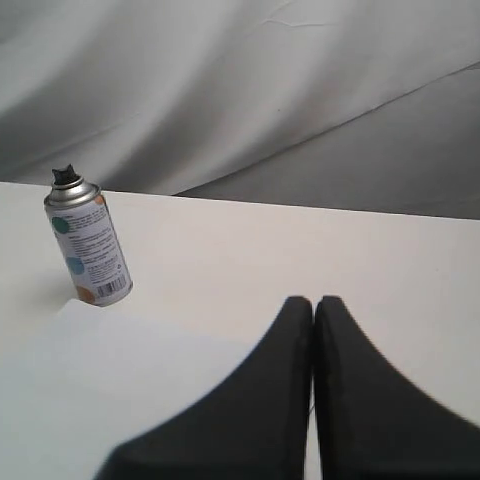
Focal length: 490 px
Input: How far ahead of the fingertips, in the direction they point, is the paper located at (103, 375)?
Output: 0.294 meters.
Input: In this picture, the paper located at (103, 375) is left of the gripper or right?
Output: Left.
